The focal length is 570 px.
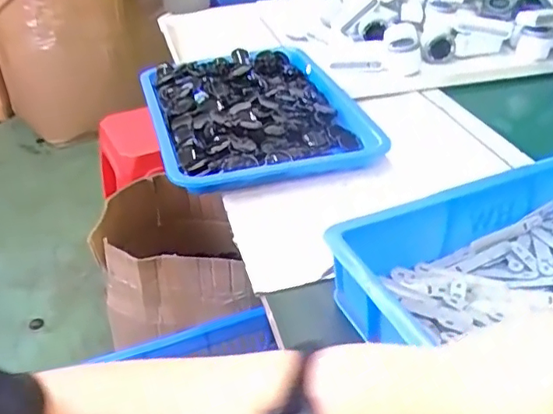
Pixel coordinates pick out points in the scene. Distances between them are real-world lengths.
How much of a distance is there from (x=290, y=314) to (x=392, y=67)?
57.7 centimetres

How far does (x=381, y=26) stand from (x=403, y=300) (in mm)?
679

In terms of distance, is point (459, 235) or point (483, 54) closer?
point (459, 235)

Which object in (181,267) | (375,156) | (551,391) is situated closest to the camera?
(551,391)

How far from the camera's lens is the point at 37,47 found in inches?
92.28

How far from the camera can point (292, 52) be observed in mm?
1172

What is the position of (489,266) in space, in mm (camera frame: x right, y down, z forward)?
(229, 64, 615)

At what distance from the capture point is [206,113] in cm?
91.5

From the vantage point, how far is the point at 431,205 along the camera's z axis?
0.593 m

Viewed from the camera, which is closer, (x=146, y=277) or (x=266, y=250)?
(x=266, y=250)

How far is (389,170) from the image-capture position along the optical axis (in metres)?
1.181

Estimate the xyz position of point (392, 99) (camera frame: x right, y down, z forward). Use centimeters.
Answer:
(21.2, -19.5, 103.9)

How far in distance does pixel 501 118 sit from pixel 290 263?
1.826ft

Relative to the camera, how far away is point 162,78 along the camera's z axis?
1.091 metres

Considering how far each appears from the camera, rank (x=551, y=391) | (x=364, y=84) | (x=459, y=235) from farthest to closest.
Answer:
(x=364, y=84), (x=459, y=235), (x=551, y=391)

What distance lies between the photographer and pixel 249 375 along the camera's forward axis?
34.6 cm

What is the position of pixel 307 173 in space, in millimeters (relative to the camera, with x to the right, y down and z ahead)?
(44, -48, 818)

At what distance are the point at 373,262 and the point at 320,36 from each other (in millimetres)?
688

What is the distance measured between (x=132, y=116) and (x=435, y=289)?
1.359m

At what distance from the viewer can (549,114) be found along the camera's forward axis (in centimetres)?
116.7

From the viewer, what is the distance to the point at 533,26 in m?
1.038

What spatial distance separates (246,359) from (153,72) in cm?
86.2

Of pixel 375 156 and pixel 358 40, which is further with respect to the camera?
pixel 358 40
